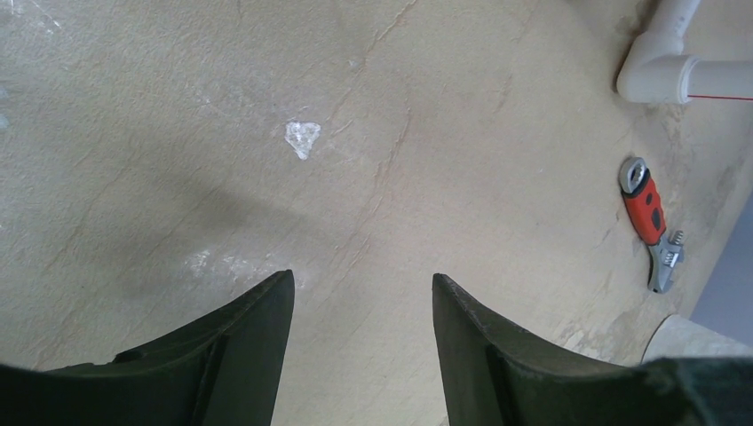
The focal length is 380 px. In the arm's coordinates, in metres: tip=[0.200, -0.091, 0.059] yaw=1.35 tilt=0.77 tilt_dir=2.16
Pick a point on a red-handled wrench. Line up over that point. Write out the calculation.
Red-handled wrench: pixel (641, 197)
Spot straight below the gripper: (305, 236)
Error right in the image ≈ 0.340 m
Error up in the image ≈ -0.024 m, ignoring height (the point only appears above the landing spot because of the viewpoint)
Image right, in the arm's axes = (cos(yaw), sin(yaw)) = (cos(1.35), sin(1.35)) = (0.219, 0.976)
Image up, in the arm's axes = (-sin(yaw), cos(yaw)) = (-0.976, 0.219)
Move = error right · image right + error up · image up = 0.340 · (0.219, 0.976) + (-0.024) · (-0.976, 0.219) = (0.098, 0.327) m
New position = tip + move = (0.200, -0.091) + (0.098, 0.327) = (0.298, 0.236) m
Length of the move = √(0.098² + 0.327²) = 0.341 m
Lined up to begin with (within 0.02 m)? 0.341 ≥ 0.02, so no
